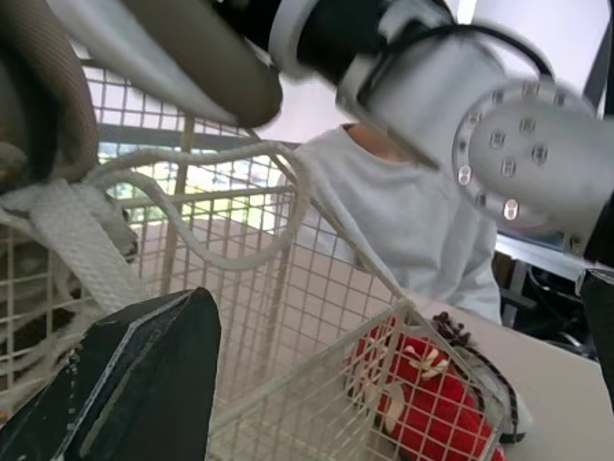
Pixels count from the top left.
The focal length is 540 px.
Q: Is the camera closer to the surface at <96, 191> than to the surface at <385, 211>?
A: Yes.
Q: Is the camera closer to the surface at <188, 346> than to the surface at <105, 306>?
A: Yes.
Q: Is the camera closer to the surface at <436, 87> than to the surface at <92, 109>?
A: No.
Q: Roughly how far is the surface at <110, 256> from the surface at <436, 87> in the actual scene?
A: 4.9 in.
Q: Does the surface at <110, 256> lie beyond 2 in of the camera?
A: Yes.
